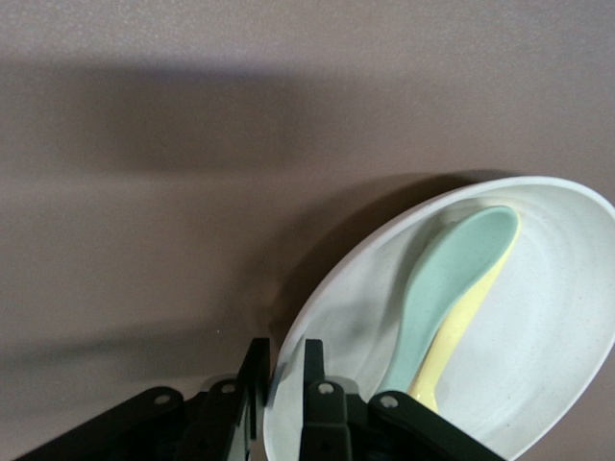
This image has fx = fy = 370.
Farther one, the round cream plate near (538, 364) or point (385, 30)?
the round cream plate near (538, 364)

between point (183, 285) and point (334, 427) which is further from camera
point (183, 285)

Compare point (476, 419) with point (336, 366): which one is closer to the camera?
point (336, 366)

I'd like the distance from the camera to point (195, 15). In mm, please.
roughly 111mm

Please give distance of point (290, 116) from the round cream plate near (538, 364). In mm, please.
roughly 211mm

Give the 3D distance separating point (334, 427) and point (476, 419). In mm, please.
roughly 179mm

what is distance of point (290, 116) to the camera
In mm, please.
roughly 132mm

